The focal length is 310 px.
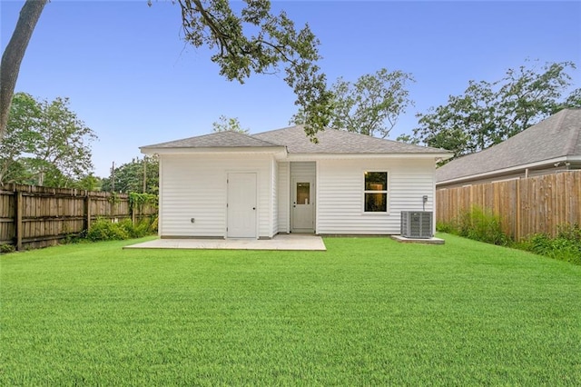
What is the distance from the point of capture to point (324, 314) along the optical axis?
3.09 m

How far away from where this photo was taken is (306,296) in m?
3.68

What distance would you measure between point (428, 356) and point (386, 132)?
26.0 meters

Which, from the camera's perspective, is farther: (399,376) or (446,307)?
(446,307)

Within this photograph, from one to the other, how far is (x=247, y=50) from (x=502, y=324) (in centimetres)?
513

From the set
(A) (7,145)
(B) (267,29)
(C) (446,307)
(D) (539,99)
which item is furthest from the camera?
(D) (539,99)

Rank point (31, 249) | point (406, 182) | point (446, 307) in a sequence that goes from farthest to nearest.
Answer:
point (406, 182) > point (31, 249) > point (446, 307)

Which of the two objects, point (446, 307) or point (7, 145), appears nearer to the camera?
point (446, 307)

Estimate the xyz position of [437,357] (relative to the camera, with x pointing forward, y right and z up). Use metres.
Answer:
(2.23, 1.04, -1.16)

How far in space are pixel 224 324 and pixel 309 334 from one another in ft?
2.54

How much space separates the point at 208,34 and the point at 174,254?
438 centimetres

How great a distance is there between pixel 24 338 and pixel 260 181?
6.74 meters

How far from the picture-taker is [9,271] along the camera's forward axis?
198 inches

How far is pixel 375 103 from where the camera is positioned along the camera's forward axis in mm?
25781

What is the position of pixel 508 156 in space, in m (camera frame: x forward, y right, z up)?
(12.80, 8.89, 1.50)

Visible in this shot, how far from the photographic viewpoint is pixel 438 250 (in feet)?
23.6

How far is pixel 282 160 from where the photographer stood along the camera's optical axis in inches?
413

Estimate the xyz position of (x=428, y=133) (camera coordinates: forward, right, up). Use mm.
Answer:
(30094, 13168, 5780)

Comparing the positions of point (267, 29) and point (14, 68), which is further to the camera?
point (267, 29)

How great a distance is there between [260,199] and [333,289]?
5.29 m

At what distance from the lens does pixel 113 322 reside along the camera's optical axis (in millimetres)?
2852

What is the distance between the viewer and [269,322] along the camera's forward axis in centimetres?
287

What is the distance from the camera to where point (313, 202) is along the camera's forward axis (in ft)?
36.1
